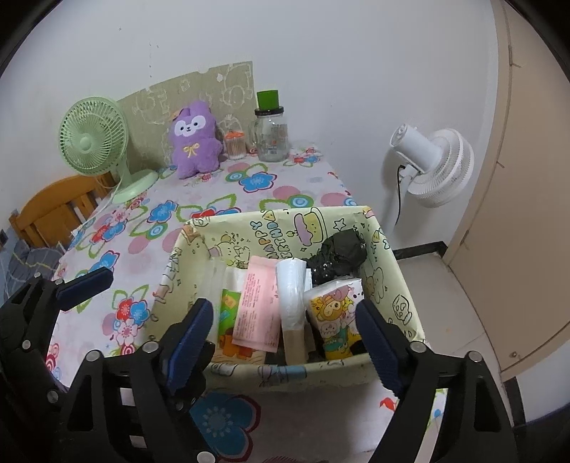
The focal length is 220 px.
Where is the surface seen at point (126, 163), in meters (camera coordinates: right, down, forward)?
(-0.466, -0.209, 0.503)

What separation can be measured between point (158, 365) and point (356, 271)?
0.624ft

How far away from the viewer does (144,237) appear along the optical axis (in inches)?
14.47

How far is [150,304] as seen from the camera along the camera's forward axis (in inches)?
10.04

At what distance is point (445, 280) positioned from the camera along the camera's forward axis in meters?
1.043

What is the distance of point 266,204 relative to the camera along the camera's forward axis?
0.406 meters

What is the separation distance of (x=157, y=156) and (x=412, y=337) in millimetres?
786

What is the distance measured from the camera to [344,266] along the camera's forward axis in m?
0.197

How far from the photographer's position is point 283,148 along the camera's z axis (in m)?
0.540

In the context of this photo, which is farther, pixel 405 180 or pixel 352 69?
pixel 405 180

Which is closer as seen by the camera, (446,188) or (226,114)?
(446,188)

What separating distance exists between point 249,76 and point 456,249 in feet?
4.407

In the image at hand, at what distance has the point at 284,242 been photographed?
0.772 feet

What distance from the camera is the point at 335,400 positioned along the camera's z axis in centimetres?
15.9

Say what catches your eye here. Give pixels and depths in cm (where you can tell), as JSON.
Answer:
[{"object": "green desk fan", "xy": [92, 137]}, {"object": "green cap", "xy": [268, 99], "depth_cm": 45.7}, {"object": "cartoon tissue pack", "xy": [333, 317], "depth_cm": 16.7}, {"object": "small cotton-swab jar", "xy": [235, 144], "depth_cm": 56.8}, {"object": "wooden chair", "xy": [53, 210]}, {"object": "pink packet", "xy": [256, 306], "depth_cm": 18.6}]

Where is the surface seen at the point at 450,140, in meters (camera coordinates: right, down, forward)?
(0.509, -0.292, 0.493)

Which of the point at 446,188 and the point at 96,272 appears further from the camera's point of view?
the point at 446,188

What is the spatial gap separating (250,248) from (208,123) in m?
0.454
